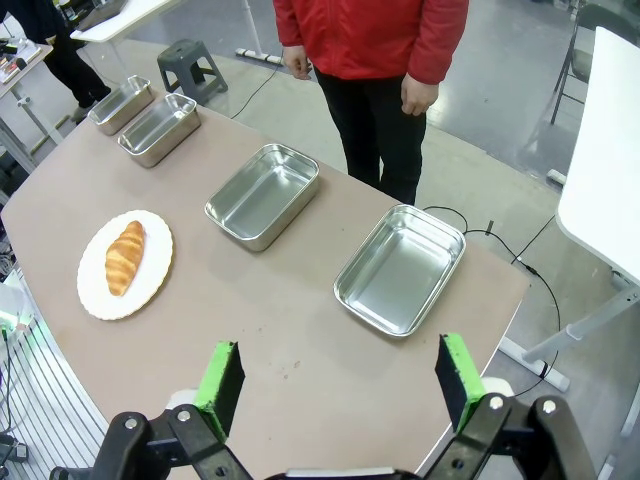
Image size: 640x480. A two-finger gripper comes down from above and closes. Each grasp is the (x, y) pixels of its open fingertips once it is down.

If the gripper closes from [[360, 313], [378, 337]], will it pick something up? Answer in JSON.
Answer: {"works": false, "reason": "finger_hits_object"}

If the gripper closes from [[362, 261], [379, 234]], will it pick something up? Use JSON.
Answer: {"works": false, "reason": "too_narrow"}

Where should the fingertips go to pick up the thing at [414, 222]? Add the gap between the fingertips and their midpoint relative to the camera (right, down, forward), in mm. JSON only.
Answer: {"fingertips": [[359, 236], [383, 259]], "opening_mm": 54, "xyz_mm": [77, 1, 547]}

